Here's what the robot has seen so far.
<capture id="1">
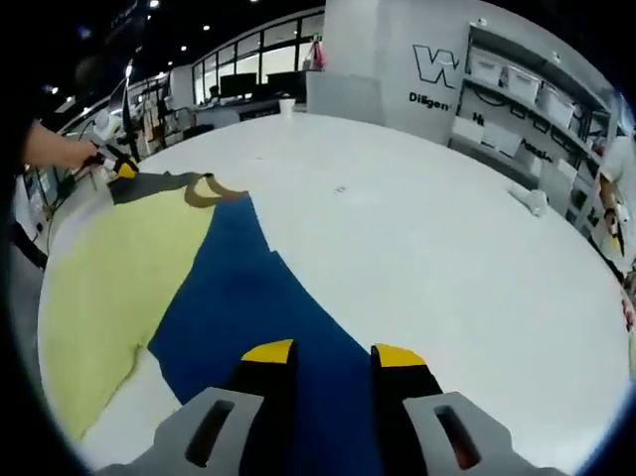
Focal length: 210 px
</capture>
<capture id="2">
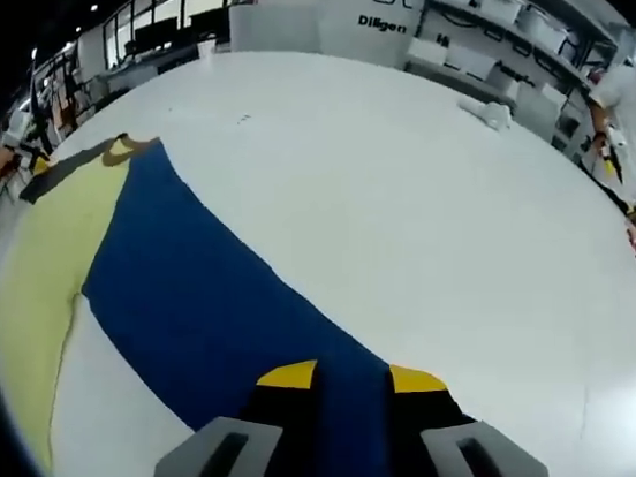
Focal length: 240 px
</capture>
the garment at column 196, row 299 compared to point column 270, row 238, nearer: the garment at column 196, row 299
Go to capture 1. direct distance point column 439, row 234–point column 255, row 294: 21 cm
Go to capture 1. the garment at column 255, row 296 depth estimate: 15 cm
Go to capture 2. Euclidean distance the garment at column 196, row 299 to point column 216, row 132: 23 cm
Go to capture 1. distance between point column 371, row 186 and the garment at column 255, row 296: 24 cm
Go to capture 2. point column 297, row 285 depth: 16 cm
